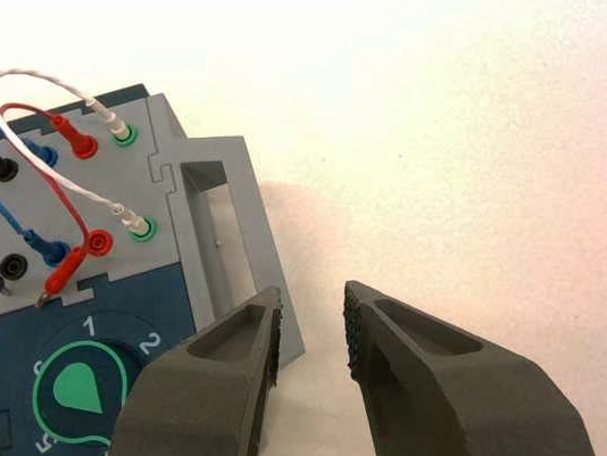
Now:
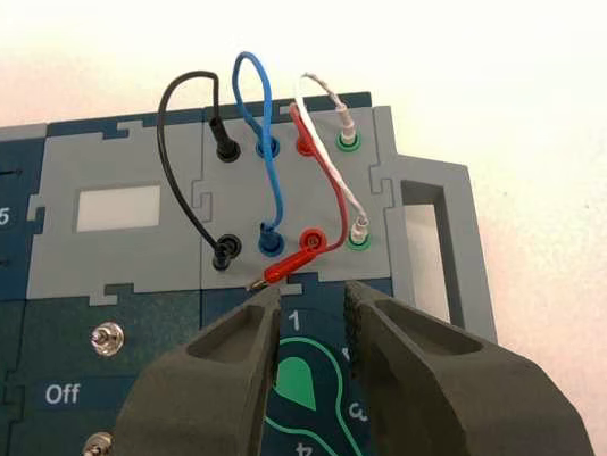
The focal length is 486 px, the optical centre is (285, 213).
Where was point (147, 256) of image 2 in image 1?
out of view
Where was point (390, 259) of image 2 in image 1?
[178, 244]
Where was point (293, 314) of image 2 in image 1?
[88, 319]
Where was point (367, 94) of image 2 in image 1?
[141, 86]
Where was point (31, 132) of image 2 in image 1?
out of view
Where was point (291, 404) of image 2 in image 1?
[77, 412]
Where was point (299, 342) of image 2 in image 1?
[83, 346]
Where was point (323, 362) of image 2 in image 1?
[105, 362]
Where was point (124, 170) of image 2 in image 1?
out of view
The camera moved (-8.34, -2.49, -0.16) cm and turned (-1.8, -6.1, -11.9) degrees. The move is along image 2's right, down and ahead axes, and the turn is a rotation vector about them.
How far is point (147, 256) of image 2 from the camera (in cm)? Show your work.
Same point in image 1: out of view, so can't triangulate
Estimated depth ≈ 26.5 cm
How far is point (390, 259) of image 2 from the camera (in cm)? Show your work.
Same point in image 1: (178, 244)
Lens distortion: small
Corrected for the turn = (178, 244) rotated by (1.8, 6.1, 11.9) degrees = (228, 211)
Disparity in x = 228 − 390 = -162 px
Pixels from centre = 228 − 285 = -57 px
Depth = (focal length × move right − pixels from centre × move ahead) / disparity = (486 × (-8.34) − (-57) × (-0.16)) / (-162) = (-4053.24 − 9.12) / (-162) = -4062.36 / (-162) = 25.1 cm
